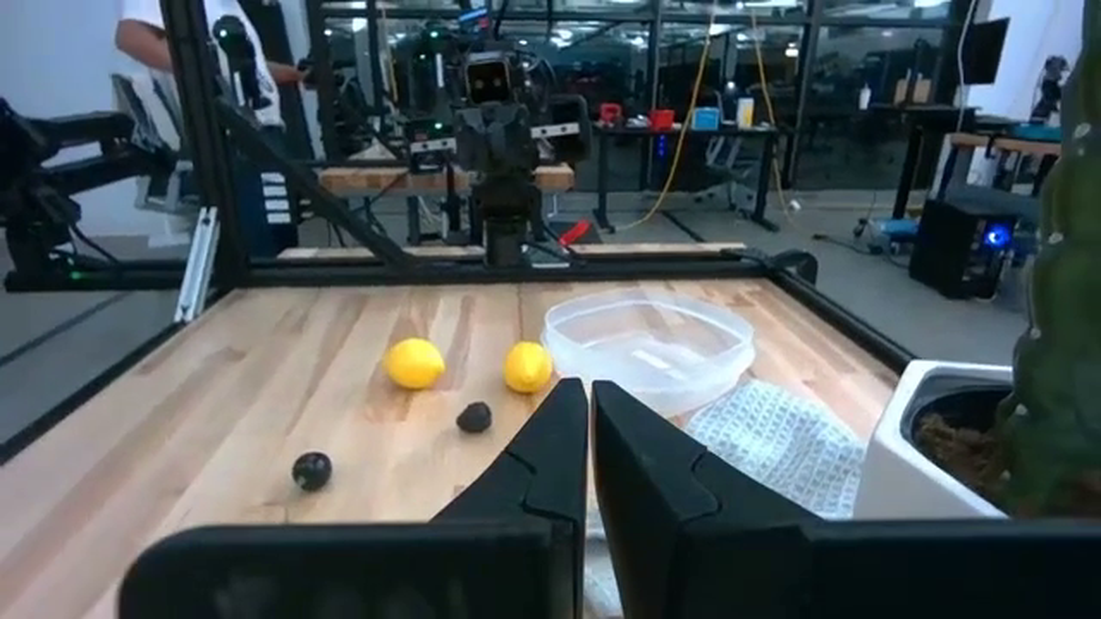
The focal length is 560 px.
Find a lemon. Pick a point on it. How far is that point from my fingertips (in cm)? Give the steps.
Where the fingertips would meet: at (601, 403), depth ≈ 10.9 cm
Lemon: at (415, 360), depth ≈ 47.8 cm
Ahead = object depth − fingertip depth = 47.8 − 10.9 = 36.9 cm
Right of the fingertips ≈ -12.3 cm
Down from the fingertips ≈ 2.6 cm
Total distance = √(ahead² + right² + down²) = √(36.9² + (-12.3)² + 2.6²) = 39.0 cm
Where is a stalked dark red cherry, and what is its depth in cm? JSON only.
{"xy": [312, 471], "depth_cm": 36.4}
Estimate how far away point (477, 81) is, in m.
0.552
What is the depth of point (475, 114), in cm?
54.6
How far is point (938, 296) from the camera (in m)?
3.146
